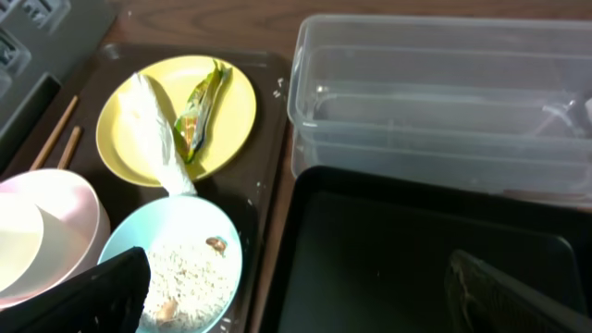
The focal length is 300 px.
Pushed sideways the long way to the frame's border, which border does the yellow plate @ [178, 73] hit, right or left? Right
Would cropping away the left half of this picture keep the part of the yellow plate @ [178, 73] in view? No
